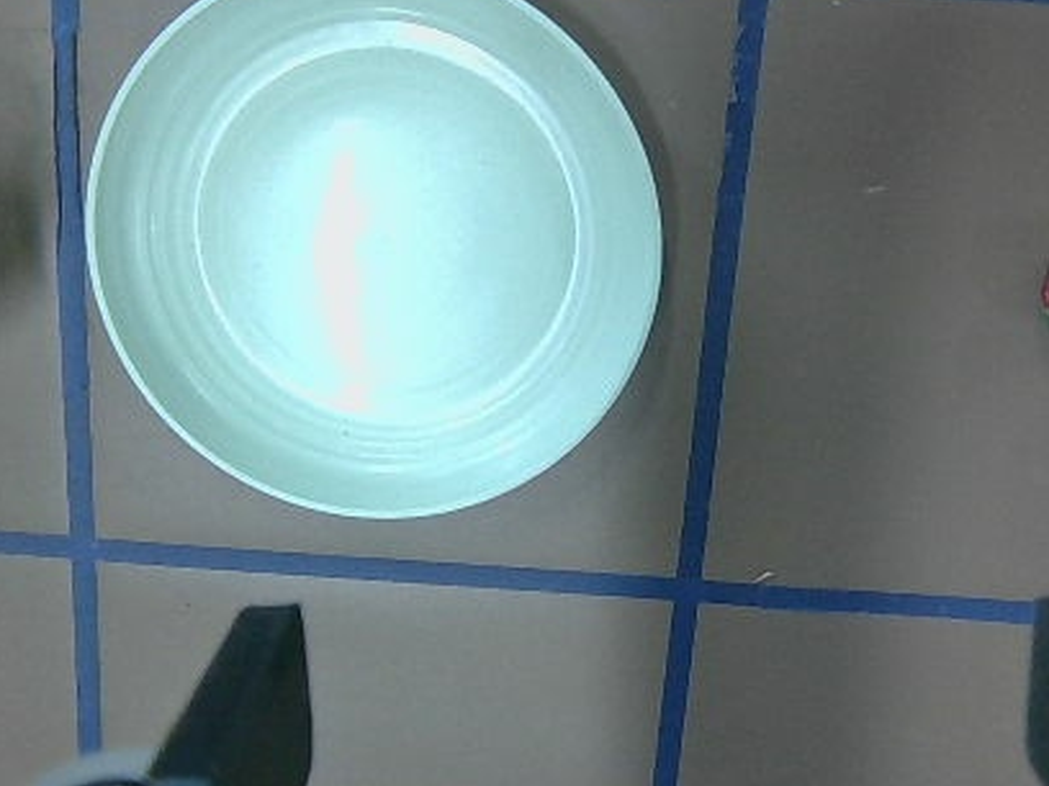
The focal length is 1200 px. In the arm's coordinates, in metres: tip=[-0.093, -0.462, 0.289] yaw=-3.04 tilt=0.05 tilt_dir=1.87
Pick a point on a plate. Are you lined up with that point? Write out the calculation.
Plate: pixel (374, 235)
Going straight down, the gripper lands at: (623, 251)
Error right in the picture ≈ -0.089 m
Error up in the picture ≈ 0.006 m
Picture right, in the arm's axes = (cos(yaw), sin(yaw)) = (cos(-3.04), sin(-3.04)) = (-0.995, -0.101)
Picture up, in the arm's axes = (-sin(yaw), cos(yaw)) = (0.101, -0.995)
Move = error right × picture right + error up × picture up = -0.089 × (-0.995, -0.101) + 0.006 × (0.101, -0.995) = (0.089, 0.003) m
New position = tip + move = (-0.093, -0.462) + (0.089, 0.003) = (-0.004, -0.459) m
Length of the move = √(0.089² + 0.003²) = 0.089 m
Lined up (within 0.02 m)? 0.089 ≥ 0.02, so no
